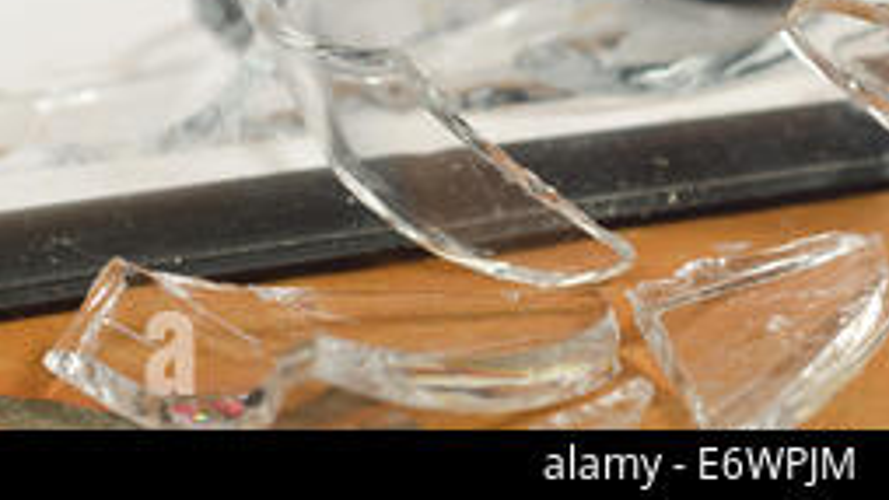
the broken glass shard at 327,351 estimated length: 7.5 cm.
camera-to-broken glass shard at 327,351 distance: 44.5 cm.
